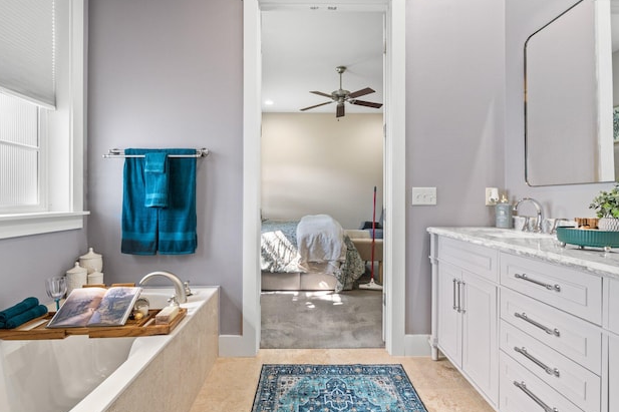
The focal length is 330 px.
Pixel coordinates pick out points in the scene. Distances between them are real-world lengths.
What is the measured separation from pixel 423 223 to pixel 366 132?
485 centimetres

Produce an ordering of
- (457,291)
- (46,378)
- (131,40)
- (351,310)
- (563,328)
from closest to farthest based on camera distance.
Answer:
(563,328)
(46,378)
(457,291)
(131,40)
(351,310)

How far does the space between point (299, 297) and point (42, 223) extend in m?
2.36

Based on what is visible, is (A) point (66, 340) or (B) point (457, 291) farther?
(B) point (457, 291)

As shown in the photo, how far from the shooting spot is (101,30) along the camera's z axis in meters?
2.19

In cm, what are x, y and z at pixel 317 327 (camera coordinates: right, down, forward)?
(6, 99, 267)

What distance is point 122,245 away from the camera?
218 centimetres

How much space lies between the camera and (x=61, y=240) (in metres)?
1.97

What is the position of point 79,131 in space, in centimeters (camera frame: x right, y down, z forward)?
(-149, -48, 213)

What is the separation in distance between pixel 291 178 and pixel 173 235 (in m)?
4.69

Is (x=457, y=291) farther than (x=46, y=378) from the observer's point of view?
Yes

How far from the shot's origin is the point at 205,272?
2220mm

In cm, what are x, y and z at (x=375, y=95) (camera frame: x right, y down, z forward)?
(111, -186, 554)

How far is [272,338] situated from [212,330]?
22.6 inches

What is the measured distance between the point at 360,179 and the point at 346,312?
4.09 m

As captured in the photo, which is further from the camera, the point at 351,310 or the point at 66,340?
the point at 351,310

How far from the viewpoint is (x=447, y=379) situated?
192 cm

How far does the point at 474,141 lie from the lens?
7.30 ft

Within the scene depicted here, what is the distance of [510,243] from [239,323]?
1.68 meters

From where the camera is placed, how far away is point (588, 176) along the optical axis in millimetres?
1620

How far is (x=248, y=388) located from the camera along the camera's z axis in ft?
6.01

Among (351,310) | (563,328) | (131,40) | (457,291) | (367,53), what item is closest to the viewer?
(563,328)

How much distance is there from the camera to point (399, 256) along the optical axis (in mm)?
2199
